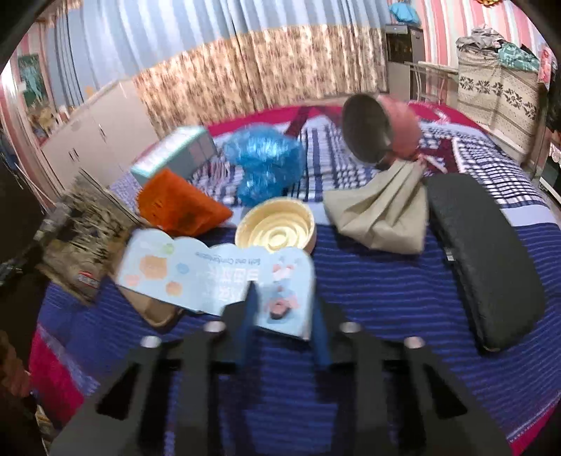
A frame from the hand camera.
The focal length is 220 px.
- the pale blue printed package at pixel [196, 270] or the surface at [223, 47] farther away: surface at [223, 47]
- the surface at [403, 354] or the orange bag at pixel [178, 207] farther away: orange bag at pixel [178, 207]
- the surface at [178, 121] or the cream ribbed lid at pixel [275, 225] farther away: surface at [178, 121]
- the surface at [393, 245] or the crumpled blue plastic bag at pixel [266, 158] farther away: crumpled blue plastic bag at pixel [266, 158]
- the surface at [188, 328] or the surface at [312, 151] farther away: surface at [312, 151]
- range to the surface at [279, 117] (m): 0.304
